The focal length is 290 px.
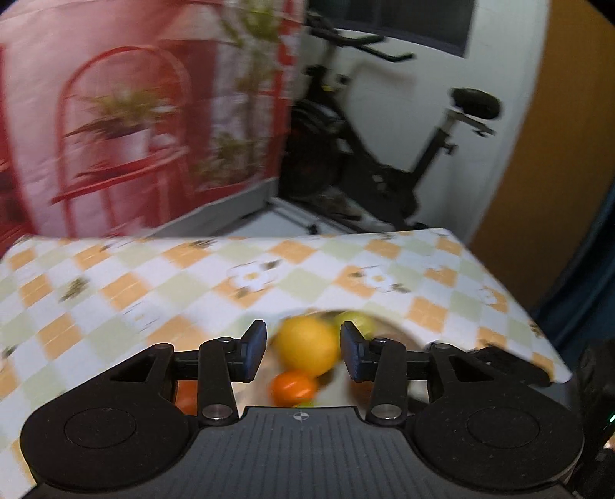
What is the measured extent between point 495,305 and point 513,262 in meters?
0.44

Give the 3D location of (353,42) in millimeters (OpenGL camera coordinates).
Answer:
(170, 727, -745)

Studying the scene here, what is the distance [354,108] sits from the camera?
1.31 meters

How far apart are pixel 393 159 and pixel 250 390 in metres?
1.34

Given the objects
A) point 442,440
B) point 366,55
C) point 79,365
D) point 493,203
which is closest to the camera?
point 442,440

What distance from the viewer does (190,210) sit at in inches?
38.07

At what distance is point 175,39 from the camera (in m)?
0.55

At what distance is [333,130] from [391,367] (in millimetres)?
1194

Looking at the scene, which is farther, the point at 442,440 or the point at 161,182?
the point at 161,182

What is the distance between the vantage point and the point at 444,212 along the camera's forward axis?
129.9 cm

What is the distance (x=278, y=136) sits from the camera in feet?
3.79

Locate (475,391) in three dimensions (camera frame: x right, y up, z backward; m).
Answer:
(0.046, -0.035, -0.060)

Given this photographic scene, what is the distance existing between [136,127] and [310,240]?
1.942ft

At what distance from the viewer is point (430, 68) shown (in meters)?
0.99

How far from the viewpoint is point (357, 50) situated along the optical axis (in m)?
1.14

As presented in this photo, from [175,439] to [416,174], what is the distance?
1160 mm

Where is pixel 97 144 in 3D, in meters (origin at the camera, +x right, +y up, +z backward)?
(-0.521, 0.296, -0.551)

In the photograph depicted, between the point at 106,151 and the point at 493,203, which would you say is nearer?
the point at 106,151

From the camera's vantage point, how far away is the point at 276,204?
4.568 feet

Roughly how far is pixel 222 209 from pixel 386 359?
1.11m

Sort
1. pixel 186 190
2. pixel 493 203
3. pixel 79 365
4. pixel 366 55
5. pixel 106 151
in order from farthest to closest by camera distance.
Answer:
pixel 366 55, pixel 186 190, pixel 493 203, pixel 106 151, pixel 79 365

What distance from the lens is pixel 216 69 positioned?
0.73 m

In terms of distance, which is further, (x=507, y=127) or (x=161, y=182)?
(x=507, y=127)
